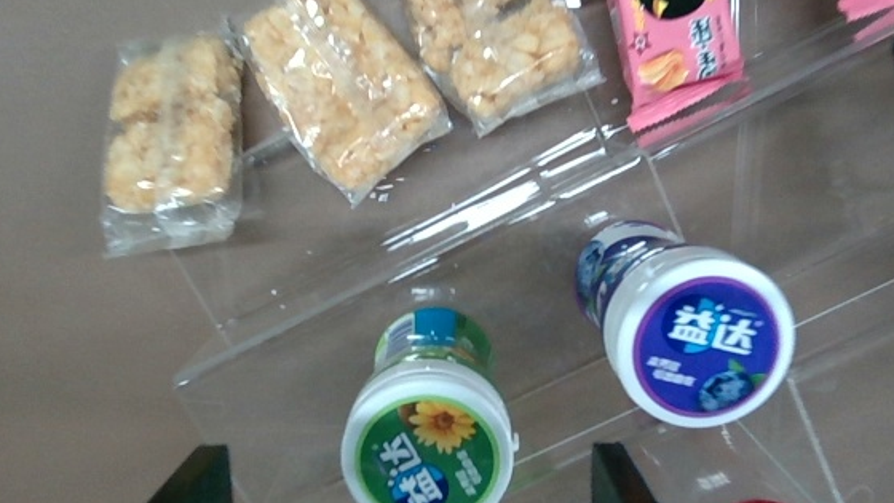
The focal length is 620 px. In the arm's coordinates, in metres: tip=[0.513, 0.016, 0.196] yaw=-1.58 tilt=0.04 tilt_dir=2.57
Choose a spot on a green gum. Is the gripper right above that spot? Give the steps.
Green gum: at (428, 441)
Spot straight below the gripper: (426, 396)
Gap right in the picture ~ 0.000 m
Gap up in the picture ~ -0.015 m
Picture right, in the arm's axes = (cos(yaw), sin(yaw)) = (cos(-1.58), sin(-1.58)) = (-0.009, -1.000)
Picture up, in the arm's axes = (-sin(yaw), cos(yaw)) = (1.000, -0.009)
Move = gap right * picture right + gap up * picture up = 0.000 * (-0.009, -1.000) + (-0.015) * (1.000, -0.009) = (-0.015, 0.000) m
Goal = tip + move = (0.513, 0.016) + (-0.015, 0.000) = (0.498, 0.016) m
Length of the move = sqrt((-0.015)**2 + 0.000**2) = 0.015 m
Lined up (within 0.02 m)? 0.015 < 0.02, so yes
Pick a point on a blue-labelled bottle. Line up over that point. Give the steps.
Blue-labelled bottle: at (701, 339)
Spot straight below the gripper: (426, 396)
Gap right in the picture ~ 0.083 m
Gap up in the picture ~ 0.017 m
Picture right, in the arm's axes = (cos(yaw), sin(yaw)) = (cos(-1.58), sin(-1.58)) = (-0.009, -1.000)
Picture up, in the arm's axes = (-sin(yaw), cos(yaw)) = (1.000, -0.009)
Move = gap right * picture right + gap up * picture up = 0.083 * (-0.009, -1.000) + 0.017 * (1.000, -0.009) = (0.016, -0.083) m
Goal = tip + move = (0.513, 0.016) + (0.016, -0.083) = (0.529, -0.067) m
Length of the move = sqrt(0.016**2 + (-0.083)**2) = 0.085 m
Lined up to begin with (within 0.02 m)? 0.085 >= 0.02, so no
